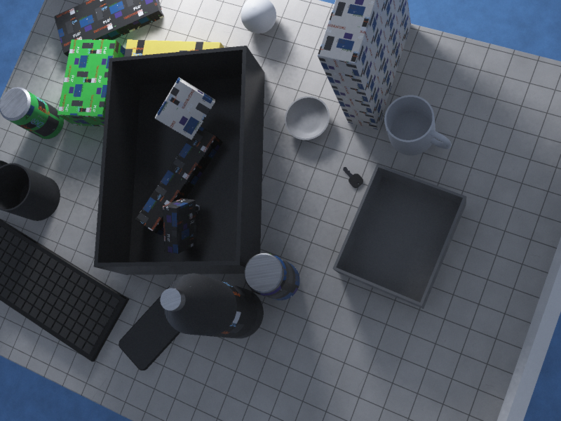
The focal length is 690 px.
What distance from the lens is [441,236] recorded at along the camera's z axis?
1.16m

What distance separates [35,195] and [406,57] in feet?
2.38

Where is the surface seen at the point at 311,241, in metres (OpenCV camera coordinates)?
(0.055, 0.054, 1.217)

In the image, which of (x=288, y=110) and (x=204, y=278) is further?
(x=288, y=110)

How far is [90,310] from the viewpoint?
127.4 cm

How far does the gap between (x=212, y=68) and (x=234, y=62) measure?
51mm

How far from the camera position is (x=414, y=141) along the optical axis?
44.43 inches

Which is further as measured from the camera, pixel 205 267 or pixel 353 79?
pixel 205 267

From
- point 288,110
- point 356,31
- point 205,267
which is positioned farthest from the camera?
point 288,110

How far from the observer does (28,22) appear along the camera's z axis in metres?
2.27

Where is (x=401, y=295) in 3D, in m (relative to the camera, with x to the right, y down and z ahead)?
(0.192, 0.135, 1.097)

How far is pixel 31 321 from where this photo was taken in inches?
51.38

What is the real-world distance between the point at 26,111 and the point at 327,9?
1.942 ft

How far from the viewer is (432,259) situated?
1.16 meters

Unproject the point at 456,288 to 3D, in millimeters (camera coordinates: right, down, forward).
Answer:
(291, 128, 1141)

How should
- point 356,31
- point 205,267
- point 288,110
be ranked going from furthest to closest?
point 288,110 → point 205,267 → point 356,31

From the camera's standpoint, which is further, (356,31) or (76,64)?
(76,64)

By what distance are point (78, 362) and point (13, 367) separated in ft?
2.86

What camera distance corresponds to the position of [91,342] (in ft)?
4.14

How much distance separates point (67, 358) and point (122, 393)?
0.13m

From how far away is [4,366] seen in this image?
2.03 m

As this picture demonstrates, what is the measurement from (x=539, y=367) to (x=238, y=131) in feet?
2.17

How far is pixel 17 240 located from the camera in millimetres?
1342
